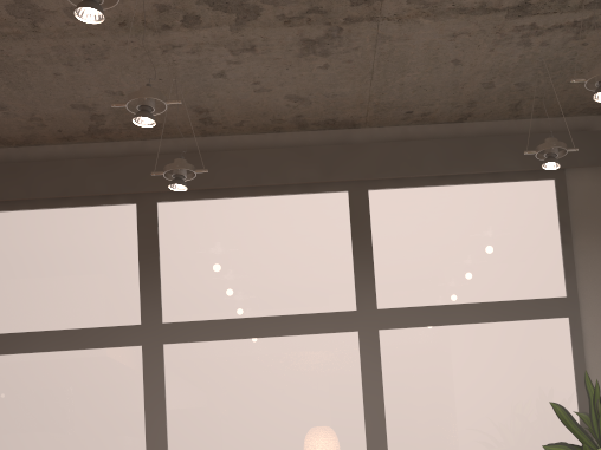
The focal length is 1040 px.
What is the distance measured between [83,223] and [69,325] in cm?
49

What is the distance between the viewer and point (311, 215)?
5.07m

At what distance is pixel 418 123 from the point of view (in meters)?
5.15

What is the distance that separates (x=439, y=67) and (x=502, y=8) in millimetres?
587

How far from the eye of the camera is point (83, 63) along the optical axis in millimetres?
4210

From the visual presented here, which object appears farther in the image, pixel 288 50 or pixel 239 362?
pixel 239 362

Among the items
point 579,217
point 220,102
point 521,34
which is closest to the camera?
point 521,34

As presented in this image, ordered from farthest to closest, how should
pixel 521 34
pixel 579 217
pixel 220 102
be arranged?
pixel 579 217 → pixel 220 102 → pixel 521 34

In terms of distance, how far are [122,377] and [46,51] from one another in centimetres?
161

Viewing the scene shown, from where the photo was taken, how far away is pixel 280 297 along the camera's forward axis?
499 centimetres

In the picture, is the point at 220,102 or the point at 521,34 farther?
the point at 220,102

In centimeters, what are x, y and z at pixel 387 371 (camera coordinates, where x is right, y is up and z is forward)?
(41, -69, 489)

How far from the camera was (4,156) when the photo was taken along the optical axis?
5173mm

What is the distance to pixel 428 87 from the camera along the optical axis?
467 cm

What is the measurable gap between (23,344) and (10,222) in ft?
1.94

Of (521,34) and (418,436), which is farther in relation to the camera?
(418,436)

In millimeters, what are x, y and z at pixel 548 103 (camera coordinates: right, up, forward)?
(1181, 580, 4957)

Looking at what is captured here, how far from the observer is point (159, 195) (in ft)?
16.7

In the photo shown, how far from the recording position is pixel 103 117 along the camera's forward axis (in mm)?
4834

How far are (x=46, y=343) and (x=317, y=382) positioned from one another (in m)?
1.28

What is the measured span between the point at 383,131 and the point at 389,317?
93cm

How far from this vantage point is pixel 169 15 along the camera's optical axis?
12.6ft

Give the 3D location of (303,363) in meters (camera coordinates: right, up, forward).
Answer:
(0.01, -0.65, 4.91)
